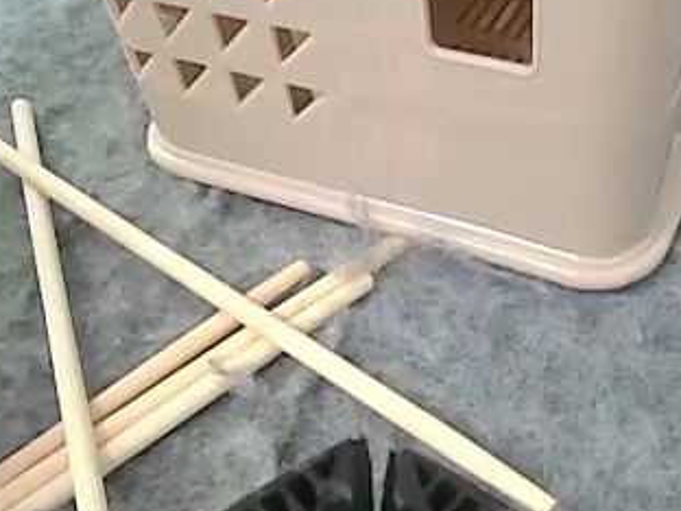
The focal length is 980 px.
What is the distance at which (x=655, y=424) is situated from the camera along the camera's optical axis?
0.669ft

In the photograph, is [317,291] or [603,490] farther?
[317,291]

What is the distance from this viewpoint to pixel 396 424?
21.4 centimetres

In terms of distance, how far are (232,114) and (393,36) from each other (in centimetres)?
6.2

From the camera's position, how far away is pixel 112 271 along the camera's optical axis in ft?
0.842

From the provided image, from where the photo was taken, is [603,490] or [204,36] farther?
[204,36]

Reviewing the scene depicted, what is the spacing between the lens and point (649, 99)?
191 mm

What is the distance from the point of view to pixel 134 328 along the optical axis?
0.800ft

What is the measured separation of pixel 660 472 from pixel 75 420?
0.126 m

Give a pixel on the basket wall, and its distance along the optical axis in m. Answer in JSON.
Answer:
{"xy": [380, 1], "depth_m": 0.198}

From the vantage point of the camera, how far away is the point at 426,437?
20.9cm

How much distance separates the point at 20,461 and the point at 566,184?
0.133 metres

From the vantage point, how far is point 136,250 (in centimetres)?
25.8

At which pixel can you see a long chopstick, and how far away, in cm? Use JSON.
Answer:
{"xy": [249, 315], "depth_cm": 23.5}

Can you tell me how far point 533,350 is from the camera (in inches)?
8.69

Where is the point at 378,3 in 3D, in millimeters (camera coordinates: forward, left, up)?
(198, -8, 50)

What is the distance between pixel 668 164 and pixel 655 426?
6.7 cm

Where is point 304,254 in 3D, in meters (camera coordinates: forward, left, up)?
(0.251, 0.009, 0.000)
